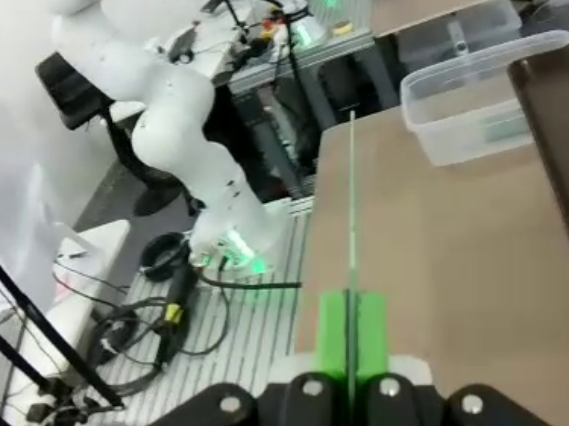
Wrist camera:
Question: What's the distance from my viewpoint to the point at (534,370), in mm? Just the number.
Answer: 542

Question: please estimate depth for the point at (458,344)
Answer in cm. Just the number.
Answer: 61.7

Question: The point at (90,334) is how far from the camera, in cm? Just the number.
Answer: 117.8

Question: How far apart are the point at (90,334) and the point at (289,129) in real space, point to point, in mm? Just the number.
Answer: 1422

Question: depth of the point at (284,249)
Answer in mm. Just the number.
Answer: 1132

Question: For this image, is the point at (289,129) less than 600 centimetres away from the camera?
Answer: Yes

